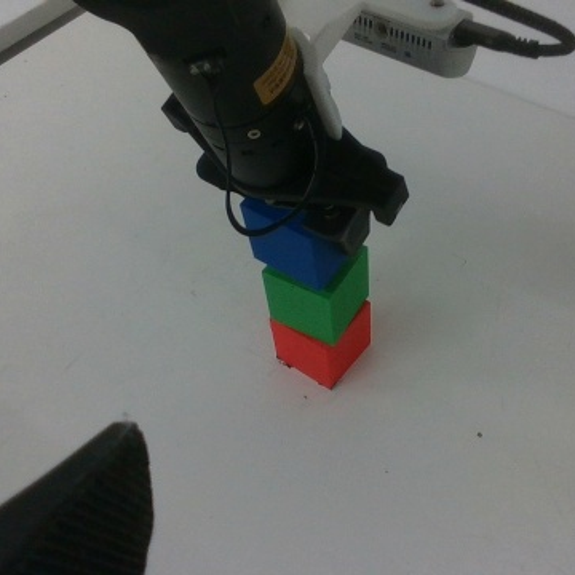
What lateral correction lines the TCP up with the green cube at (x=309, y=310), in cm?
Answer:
2.1 cm to the left
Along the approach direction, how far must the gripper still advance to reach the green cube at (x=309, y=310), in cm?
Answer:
Roughly 32.7 cm
